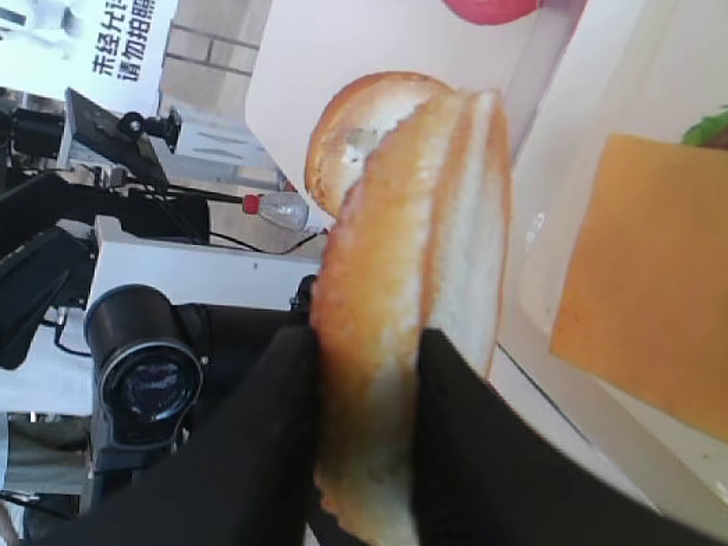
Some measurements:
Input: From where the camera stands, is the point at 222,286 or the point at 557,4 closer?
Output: point at 557,4
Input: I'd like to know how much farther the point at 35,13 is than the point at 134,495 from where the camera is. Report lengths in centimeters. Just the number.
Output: 244.1
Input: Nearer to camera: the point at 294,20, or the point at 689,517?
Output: point at 689,517
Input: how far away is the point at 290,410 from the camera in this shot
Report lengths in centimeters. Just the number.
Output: 9.1
